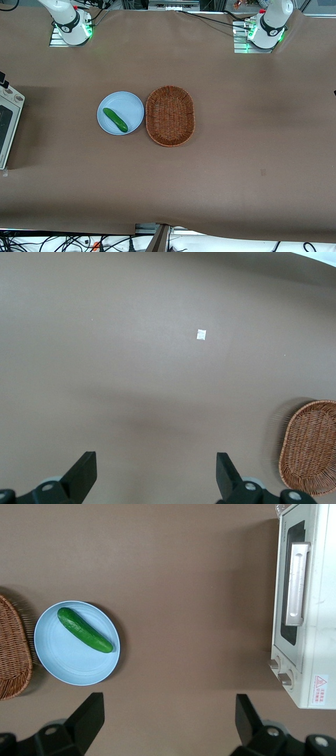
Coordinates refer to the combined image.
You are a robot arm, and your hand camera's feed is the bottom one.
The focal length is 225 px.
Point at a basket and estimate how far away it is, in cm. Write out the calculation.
Position in the image: (12, 651)
Edge pixels: (16, 611), (16, 695)
Size in the image = 695 - 611 = 84 px
Physical size: about 21.8 cm
Depth = focal length * physical size / size in the image = 225 * 21.8 / 84 = 58.4 cm
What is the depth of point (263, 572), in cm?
53.6
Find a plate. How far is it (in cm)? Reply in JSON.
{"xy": [64, 658], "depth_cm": 58.7}
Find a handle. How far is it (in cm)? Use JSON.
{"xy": [296, 583], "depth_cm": 35.2}
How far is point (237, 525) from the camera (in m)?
0.516
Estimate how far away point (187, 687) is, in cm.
60.0
